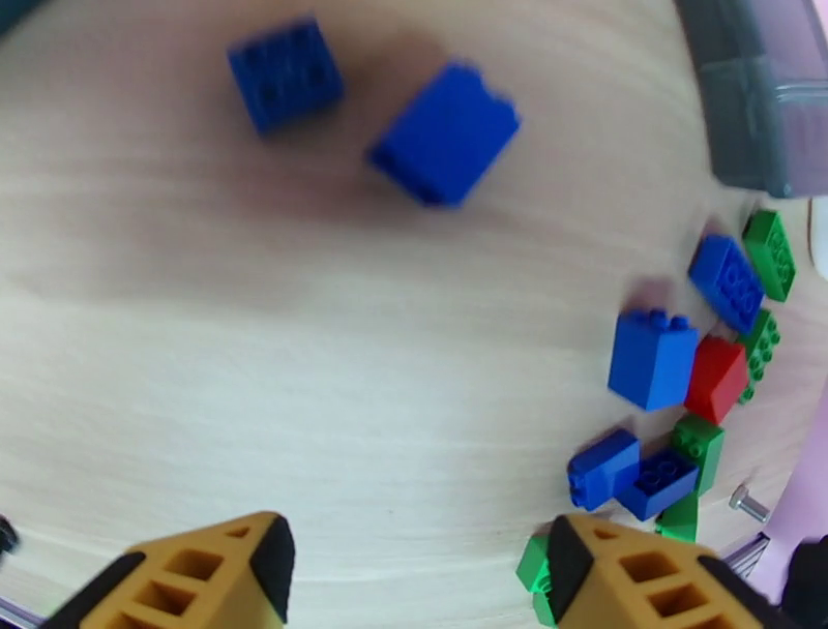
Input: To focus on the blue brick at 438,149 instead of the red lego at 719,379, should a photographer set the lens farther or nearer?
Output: Nearer.
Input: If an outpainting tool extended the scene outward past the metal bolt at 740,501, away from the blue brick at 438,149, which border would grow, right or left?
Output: Right.
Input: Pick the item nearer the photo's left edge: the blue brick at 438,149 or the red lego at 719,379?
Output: The blue brick.
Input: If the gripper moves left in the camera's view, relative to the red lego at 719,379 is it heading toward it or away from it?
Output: Away from it.
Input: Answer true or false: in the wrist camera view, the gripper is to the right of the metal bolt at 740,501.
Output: False.
